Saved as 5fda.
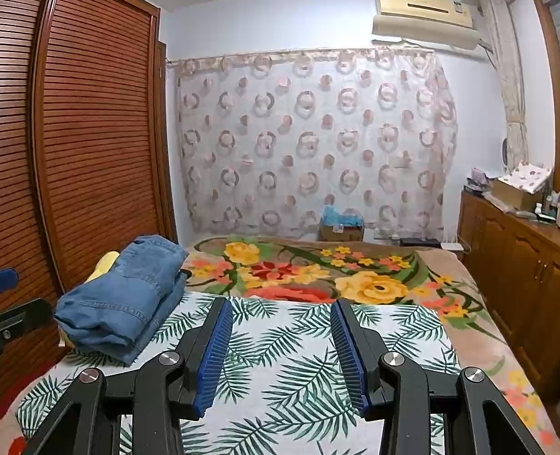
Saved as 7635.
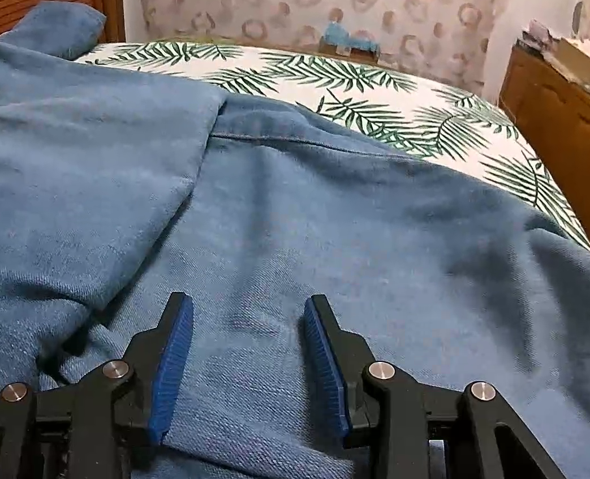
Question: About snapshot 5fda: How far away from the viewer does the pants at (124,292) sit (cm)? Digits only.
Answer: 42

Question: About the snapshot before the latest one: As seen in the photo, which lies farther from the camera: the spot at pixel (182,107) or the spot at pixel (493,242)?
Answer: spot at pixel (182,107)

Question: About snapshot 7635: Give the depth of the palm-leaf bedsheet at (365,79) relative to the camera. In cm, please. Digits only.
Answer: 31

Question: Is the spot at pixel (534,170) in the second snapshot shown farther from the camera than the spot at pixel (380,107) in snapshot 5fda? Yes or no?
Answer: No

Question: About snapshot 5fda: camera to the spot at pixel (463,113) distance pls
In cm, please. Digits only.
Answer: 168

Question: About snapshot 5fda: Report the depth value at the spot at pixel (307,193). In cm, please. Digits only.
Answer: 210

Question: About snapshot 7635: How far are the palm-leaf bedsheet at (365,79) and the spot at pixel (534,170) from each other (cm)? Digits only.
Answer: 18

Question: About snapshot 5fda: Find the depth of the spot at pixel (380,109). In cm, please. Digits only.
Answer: 182

